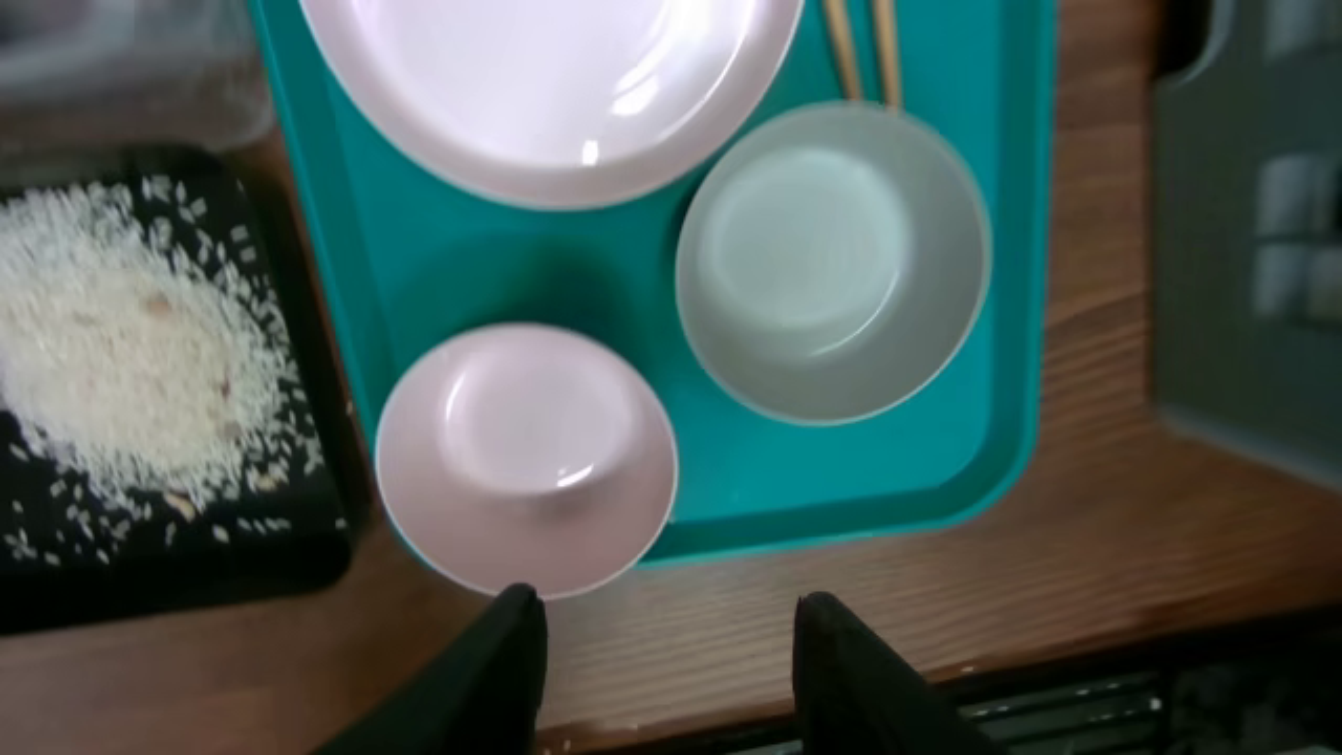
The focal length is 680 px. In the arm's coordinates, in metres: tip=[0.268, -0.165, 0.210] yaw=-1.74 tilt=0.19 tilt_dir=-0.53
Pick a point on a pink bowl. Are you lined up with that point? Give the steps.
Pink bowl: pixel (529, 462)
Spot straight below the gripper: (637, 321)
Gap right in the picture: about -0.051 m
Gap up in the picture: about -0.066 m
Picture right, in the arm's axes = (cos(yaw), sin(yaw)) = (cos(-1.74), sin(-1.74)) = (-0.168, -0.986)
Picture up, in the arm's axes = (-sin(yaw), cos(yaw)) = (0.986, -0.168)
Move = gap right * picture right + gap up * picture up = -0.051 * (-0.168, -0.986) + (-0.066) * (0.986, -0.168) = (-0.057, 0.061) m
Goal = tip + move = (0.268, -0.165) + (-0.057, 0.061) = (0.211, -0.104) m
Distance to move = sqrt((-0.057)^2 + 0.061^2) = 0.083 m
Lined up (within 0.02 m)? 0.083 >= 0.02, so no
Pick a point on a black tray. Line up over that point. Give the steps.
Black tray: pixel (193, 573)
Spot straight below the gripper: (637, 321)
Gap right in the picture: about -0.213 m
Gap up in the picture: about -0.122 m
Picture right, in the arm's axes = (cos(yaw), sin(yaw)) = (cos(-1.74), sin(-1.74)) = (-0.168, -0.986)
Picture up, in the arm's axes = (-sin(yaw), cos(yaw)) = (0.986, -0.168)
Move = gap right * picture right + gap up * picture up = -0.213 * (-0.168, -0.986) + (-0.122) * (0.986, -0.168) = (-0.085, 0.231) m
Goal = tip + move = (0.268, -0.165) + (-0.085, 0.231) = (0.183, 0.066) m
Distance to move = sqrt((-0.085)^2 + 0.231^2) = 0.246 m
Lined up before moving (within 0.02 m)? 0.246 >= 0.02, so no
